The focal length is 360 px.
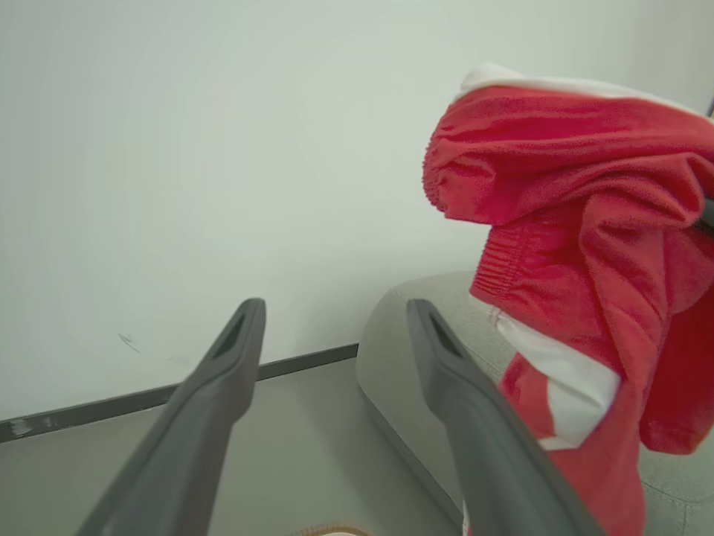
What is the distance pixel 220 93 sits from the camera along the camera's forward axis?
0.61 metres

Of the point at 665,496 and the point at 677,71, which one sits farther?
the point at 677,71

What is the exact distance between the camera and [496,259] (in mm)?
174

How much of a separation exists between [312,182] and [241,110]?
0.637ft

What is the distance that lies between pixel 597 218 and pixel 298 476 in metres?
0.70

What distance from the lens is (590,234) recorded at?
0.14 m

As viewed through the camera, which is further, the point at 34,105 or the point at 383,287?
the point at 383,287

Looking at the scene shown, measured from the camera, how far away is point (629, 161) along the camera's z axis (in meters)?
0.14

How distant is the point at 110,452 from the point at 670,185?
0.85 meters

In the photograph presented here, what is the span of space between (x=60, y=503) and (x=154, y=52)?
741mm

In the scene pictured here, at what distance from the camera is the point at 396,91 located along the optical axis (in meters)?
0.78

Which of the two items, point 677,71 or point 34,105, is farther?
point 677,71

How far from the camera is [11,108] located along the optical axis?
479mm

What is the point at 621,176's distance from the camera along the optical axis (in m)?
0.14

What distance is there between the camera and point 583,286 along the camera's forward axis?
0.510 feet

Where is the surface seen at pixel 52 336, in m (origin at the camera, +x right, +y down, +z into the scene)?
(-0.546, 0.123, 0.604)

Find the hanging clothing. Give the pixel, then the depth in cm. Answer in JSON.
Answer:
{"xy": [596, 224], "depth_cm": 14.3}

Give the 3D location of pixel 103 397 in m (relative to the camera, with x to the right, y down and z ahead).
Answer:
(-0.517, 0.263, 0.690)
